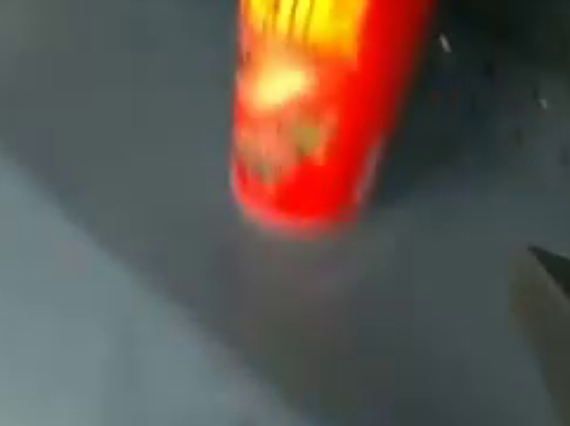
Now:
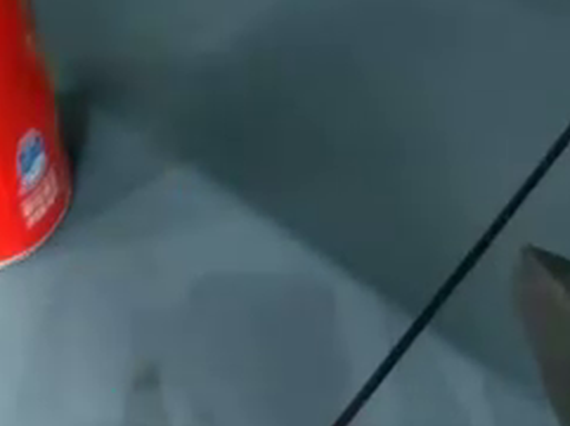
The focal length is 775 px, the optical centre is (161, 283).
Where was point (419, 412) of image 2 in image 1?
out of view
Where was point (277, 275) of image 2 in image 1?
out of view
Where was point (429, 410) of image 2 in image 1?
out of view
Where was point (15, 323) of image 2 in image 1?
out of view
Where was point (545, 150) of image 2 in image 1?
out of view
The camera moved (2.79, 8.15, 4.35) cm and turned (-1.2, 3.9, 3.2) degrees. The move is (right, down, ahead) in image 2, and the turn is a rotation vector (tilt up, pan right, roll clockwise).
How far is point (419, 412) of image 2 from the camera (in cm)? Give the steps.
In image 1: out of view, so can't triangulate
Estimated depth ≈ 23.4 cm
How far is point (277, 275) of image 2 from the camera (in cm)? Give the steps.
In image 1: out of view, so can't triangulate
Estimated depth ≈ 25.8 cm
